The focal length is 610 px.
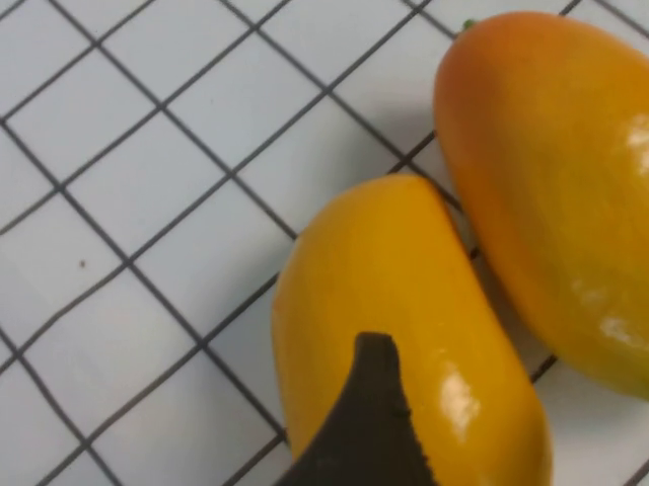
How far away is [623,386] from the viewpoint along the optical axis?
0.525 ft

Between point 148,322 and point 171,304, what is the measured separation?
10 millimetres

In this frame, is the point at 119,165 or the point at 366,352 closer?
the point at 366,352

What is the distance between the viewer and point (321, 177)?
224 millimetres

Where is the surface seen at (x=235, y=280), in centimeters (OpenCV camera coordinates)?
(-3.0, 1.0, 21.6)

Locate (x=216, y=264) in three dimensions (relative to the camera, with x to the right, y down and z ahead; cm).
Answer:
(-3.7, 0.5, 21.9)

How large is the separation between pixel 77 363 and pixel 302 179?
10.2 cm

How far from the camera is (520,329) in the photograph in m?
0.201

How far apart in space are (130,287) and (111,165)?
50 mm

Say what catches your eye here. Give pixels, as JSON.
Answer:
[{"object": "redder fruit", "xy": [548, 171]}, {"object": "yellower fruit", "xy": [407, 293]}]

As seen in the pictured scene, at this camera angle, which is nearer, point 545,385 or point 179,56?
point 545,385

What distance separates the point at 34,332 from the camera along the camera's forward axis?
0.220 m

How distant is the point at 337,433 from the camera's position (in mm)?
79

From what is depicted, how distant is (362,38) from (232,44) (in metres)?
0.052

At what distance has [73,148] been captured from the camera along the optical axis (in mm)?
240

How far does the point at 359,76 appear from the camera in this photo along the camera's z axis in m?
0.234

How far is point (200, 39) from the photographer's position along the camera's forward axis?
0.813 ft

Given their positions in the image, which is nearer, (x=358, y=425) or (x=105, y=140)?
(x=358, y=425)
